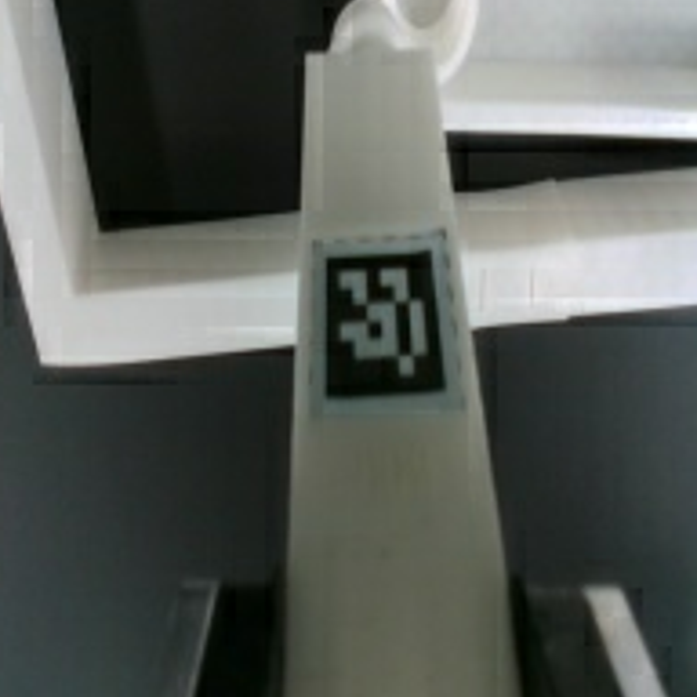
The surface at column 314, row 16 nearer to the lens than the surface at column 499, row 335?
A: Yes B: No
A

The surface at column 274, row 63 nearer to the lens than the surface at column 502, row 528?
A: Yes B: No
A

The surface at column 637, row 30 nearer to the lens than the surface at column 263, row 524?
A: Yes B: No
A

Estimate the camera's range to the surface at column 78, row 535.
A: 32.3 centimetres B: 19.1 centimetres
A

